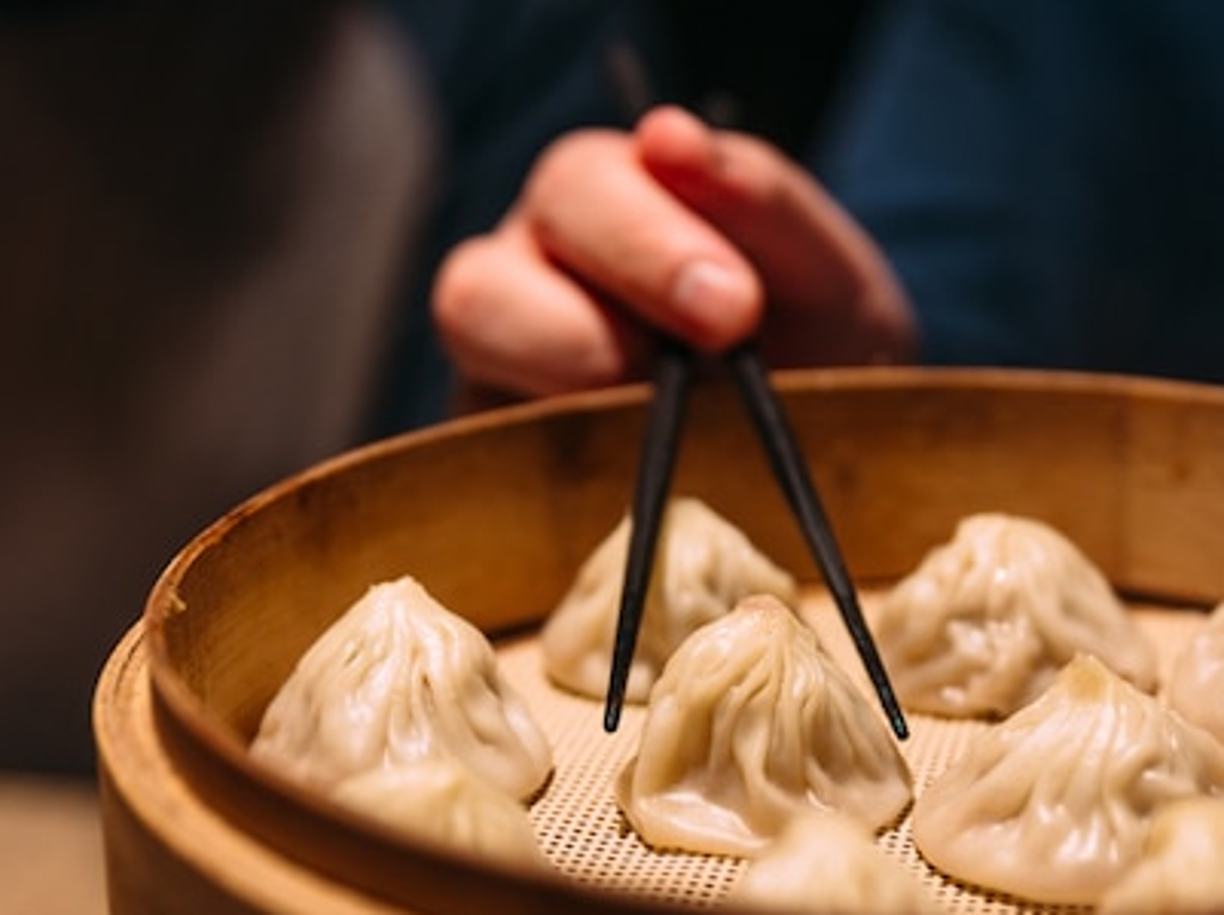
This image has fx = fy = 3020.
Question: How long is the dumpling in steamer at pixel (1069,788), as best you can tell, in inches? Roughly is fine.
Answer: about 2 in

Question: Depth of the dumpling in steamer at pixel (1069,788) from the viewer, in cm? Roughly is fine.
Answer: about 48 cm

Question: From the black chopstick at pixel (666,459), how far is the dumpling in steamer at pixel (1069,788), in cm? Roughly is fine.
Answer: about 11 cm

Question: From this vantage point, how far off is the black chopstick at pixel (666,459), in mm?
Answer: about 552 mm

